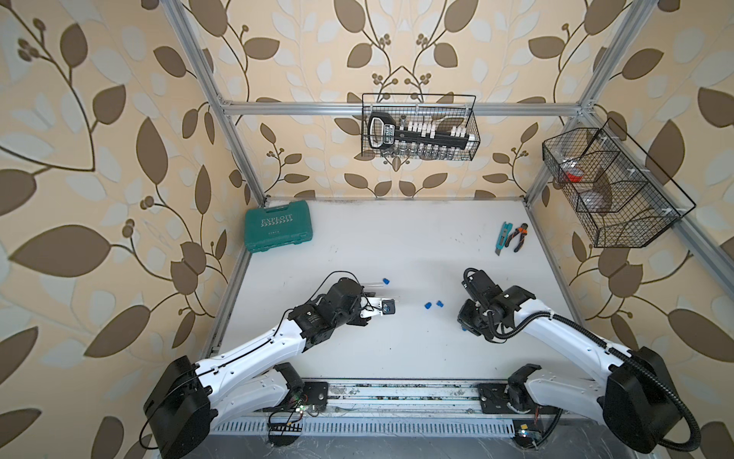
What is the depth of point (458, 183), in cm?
120.1
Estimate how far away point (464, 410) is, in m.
0.745
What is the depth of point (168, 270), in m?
0.737
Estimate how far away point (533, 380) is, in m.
0.628
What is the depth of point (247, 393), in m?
0.548
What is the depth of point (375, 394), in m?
0.768
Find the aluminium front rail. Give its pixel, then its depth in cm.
(353, 398), 76.6 cm
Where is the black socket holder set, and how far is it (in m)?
(383, 132), 0.863 m
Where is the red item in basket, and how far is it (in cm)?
(574, 174), 82.0 cm
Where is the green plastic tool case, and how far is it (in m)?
(270, 227), 1.074 m
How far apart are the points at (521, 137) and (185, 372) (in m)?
1.156
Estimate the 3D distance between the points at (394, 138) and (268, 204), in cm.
65.7
